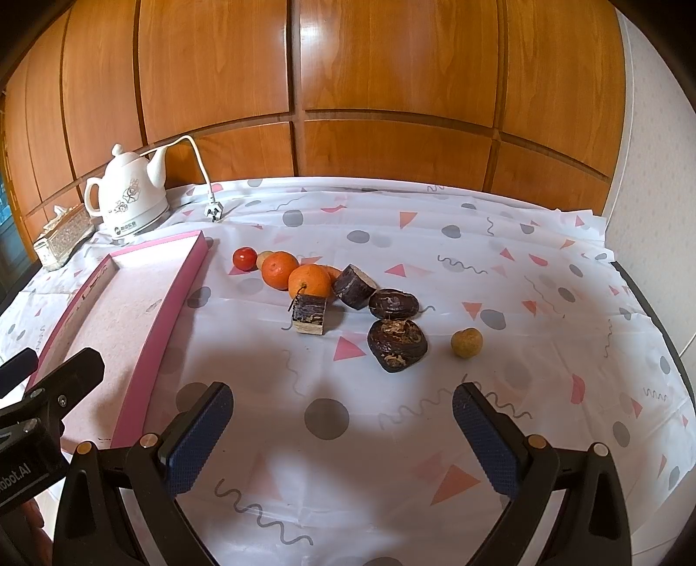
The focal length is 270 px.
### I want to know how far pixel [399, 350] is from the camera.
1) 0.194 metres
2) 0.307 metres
1

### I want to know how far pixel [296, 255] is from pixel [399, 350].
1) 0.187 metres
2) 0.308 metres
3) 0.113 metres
1

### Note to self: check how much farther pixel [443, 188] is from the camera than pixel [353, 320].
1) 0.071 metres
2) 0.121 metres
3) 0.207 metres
3

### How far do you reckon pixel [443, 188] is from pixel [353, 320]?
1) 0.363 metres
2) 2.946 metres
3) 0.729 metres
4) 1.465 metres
1

